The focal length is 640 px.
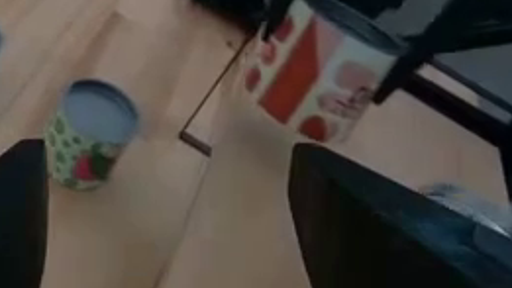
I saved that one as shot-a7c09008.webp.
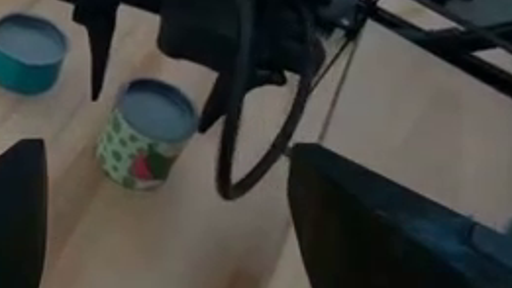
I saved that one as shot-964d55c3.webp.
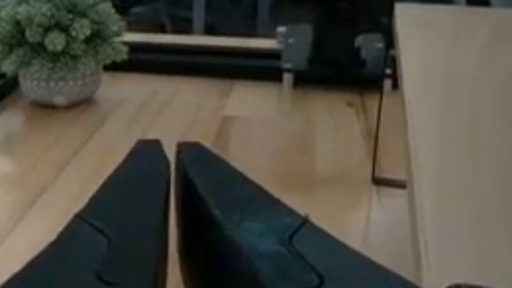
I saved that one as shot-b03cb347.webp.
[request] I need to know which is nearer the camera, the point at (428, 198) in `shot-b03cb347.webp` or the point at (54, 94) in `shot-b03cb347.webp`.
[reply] the point at (428, 198) in `shot-b03cb347.webp`
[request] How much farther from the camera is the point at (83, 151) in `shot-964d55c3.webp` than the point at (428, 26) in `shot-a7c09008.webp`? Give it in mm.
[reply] 151mm
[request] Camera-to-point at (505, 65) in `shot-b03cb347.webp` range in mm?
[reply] 358mm
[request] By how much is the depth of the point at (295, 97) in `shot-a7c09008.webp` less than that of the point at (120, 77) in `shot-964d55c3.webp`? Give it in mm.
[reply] 225mm
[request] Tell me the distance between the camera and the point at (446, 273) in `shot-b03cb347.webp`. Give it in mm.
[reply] 181mm
